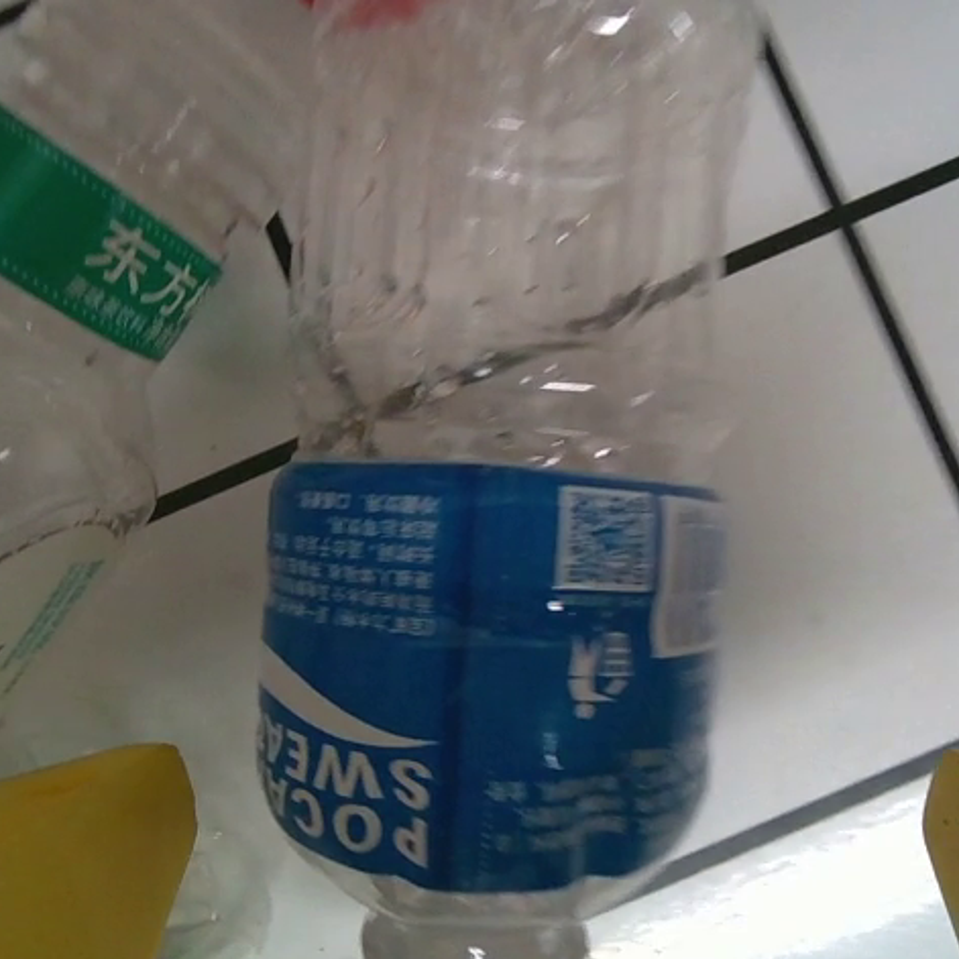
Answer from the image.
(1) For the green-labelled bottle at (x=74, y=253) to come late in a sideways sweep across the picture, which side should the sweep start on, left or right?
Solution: right
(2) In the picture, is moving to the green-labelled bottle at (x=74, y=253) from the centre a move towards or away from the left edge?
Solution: towards
